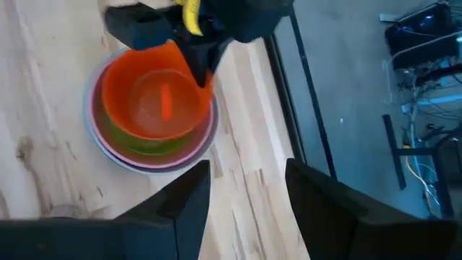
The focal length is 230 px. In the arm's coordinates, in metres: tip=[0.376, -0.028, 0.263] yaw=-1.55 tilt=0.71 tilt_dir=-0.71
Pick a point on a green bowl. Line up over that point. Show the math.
Green bowl: pixel (155, 145)
Going straight down, the gripper lands at: (156, 166)
Error right in the picture ≈ -0.001 m
Error up in the picture ≈ 0.025 m
Picture right, in the arm's axes = (cos(yaw), sin(yaw)) = (cos(-1.55), sin(-1.55)) = (0.021, -1.000)
Picture up, in the arm's axes = (-sin(yaw), cos(yaw)) = (1.000, 0.021)
Move = error right × picture right + error up × picture up = -0.001 × (0.021, -1.000) + 0.025 × (1.000, 0.021) = (0.025, 0.002) m
Target = tip + move = (0.376, -0.028) + (0.025, 0.002) = (0.401, -0.026) m
Length of the move = √(0.025² + 0.002²) = 0.025 m
Already lined up (within 0.02 m)? 0.025 ≥ 0.02, so no
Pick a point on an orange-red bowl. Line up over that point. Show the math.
Orange-red bowl: pixel (153, 101)
Going straight down, the gripper lands at: (156, 166)
Error right in the picture ≈ -0.007 m
Error up in the picture ≈ 0.082 m
Picture right, in the arm's axes = (cos(yaw), sin(yaw)) = (cos(-1.55), sin(-1.55)) = (0.021, -1.000)
Picture up, in the arm's axes = (-sin(yaw), cos(yaw)) = (1.000, 0.021)
Move = error right × picture right + error up × picture up = -0.007 × (0.021, -1.000) + 0.082 × (1.000, 0.021) = (0.082, 0.009) m
Target = tip + move = (0.376, -0.028) + (0.082, 0.009) = (0.458, -0.019) m
Length of the move = √(0.082² + 0.009²) = 0.082 m
Already lined up (within 0.02 m)? 0.082 ≥ 0.02, so no
